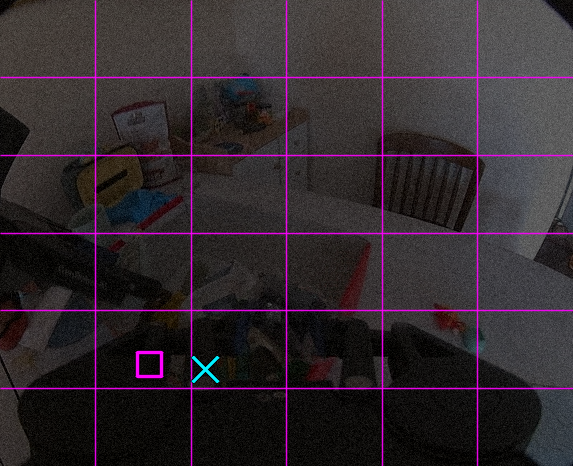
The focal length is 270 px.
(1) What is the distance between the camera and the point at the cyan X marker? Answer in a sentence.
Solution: The point at the cyan X marker lies at roughly 6.2 centimetres from the camera.
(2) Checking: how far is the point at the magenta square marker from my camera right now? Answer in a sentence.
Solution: Measured from the camera, the point at the magenta square marker is 6.1 centimetres away.
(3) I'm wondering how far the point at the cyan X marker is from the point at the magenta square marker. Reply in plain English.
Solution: Straight-line distance, the point at the magenta square marker to the point at the cyan X marker: 1.6 centimetres.
